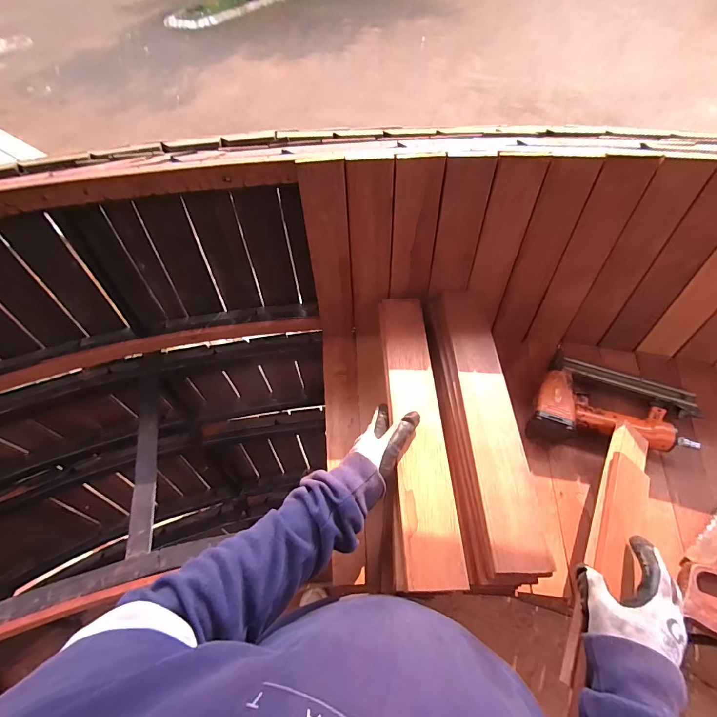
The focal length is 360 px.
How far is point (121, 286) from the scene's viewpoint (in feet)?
2.019

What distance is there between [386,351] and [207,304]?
15.11 inches

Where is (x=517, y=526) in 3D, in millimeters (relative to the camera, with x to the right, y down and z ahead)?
(179, 189, 409)

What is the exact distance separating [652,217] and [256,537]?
2.151 ft

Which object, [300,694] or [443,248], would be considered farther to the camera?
[443,248]

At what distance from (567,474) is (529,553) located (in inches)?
8.00

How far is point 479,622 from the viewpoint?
3.664ft

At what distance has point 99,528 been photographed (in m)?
1.015

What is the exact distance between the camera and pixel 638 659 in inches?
12.71

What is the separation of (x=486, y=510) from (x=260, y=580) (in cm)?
25.6

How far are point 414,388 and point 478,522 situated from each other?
185 millimetres

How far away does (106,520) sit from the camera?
3.301 ft

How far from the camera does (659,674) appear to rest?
316 mm

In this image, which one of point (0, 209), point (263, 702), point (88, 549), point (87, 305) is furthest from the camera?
point (88, 549)

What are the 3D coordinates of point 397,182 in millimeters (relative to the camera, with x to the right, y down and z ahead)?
(54, -243, 502)

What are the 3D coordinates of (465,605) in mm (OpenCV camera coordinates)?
(336, 775, 1140)

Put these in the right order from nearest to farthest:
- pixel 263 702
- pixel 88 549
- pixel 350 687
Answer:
pixel 263 702 < pixel 350 687 < pixel 88 549

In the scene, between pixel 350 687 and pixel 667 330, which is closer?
pixel 350 687

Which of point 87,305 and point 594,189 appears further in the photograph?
point 87,305

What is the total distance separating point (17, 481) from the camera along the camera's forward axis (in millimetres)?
820

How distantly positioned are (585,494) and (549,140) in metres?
0.505

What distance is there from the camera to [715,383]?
631 millimetres

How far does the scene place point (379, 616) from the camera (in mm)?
319
